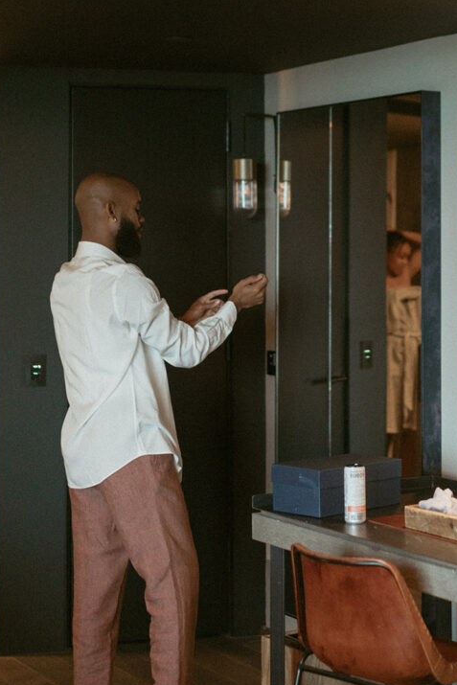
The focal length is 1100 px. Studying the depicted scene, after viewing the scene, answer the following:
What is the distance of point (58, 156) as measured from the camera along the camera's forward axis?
14.3 ft

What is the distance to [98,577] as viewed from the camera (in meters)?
3.42

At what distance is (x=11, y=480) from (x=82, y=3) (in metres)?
1.90

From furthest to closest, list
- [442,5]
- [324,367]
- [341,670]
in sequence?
[324,367], [442,5], [341,670]

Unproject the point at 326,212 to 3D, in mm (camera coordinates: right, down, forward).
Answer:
(367, -490, 4116)

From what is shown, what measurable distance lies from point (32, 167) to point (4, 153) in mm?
118

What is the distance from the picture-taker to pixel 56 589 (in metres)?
4.37

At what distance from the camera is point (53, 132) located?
14.3ft

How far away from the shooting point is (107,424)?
3255 mm

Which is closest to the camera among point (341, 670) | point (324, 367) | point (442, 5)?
point (341, 670)

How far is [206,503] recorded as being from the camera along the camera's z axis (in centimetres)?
451

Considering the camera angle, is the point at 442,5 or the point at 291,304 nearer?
the point at 442,5

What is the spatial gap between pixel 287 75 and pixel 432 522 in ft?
7.20

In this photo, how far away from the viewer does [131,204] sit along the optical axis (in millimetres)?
3463

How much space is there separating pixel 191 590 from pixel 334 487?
56 cm

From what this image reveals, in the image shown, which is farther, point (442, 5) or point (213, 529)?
point (213, 529)

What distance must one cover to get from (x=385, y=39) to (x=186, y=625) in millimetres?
2070

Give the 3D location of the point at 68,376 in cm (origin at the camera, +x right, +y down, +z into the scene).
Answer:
(-49, 10, 339)

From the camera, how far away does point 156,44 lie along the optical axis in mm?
3912

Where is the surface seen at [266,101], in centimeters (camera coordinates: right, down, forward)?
(16, -100, 452)

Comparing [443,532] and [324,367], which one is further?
[324,367]

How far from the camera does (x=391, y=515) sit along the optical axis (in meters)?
3.10

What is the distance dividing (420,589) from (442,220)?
145cm
